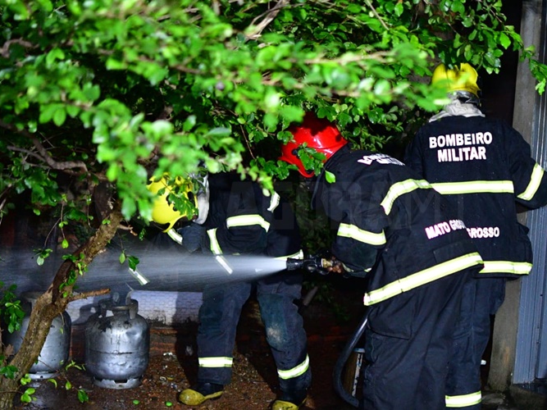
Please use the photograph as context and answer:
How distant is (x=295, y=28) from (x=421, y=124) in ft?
7.03

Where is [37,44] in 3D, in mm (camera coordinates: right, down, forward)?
(-664, -451, 2125)

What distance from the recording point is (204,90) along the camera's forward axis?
2.71 m

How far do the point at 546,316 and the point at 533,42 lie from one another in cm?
190

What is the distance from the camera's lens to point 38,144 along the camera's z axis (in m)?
2.73

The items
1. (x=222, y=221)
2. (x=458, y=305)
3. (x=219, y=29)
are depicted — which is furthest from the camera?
(x=222, y=221)

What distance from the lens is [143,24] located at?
76.1 inches

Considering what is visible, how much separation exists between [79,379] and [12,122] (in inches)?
139

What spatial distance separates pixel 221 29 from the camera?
200 centimetres

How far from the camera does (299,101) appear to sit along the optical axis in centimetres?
318

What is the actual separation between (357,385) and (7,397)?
8.06 ft

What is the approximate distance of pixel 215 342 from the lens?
5139 mm

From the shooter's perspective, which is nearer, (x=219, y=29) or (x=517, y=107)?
(x=219, y=29)

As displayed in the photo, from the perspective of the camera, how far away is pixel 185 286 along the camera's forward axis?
7.33 m

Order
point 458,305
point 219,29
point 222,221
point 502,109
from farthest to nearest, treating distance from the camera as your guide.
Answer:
1. point 502,109
2. point 222,221
3. point 458,305
4. point 219,29

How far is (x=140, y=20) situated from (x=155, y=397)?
3.91 meters

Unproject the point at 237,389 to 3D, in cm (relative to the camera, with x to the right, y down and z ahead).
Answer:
(-27, 138, 561)

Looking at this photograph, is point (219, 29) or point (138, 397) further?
point (138, 397)

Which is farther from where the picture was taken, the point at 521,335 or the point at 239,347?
the point at 239,347

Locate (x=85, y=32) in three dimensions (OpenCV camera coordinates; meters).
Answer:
(-0.48, -0.44, 1.92)

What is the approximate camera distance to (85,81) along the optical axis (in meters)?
2.13

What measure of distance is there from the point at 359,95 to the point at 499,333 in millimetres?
3666

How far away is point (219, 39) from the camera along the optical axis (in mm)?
2139
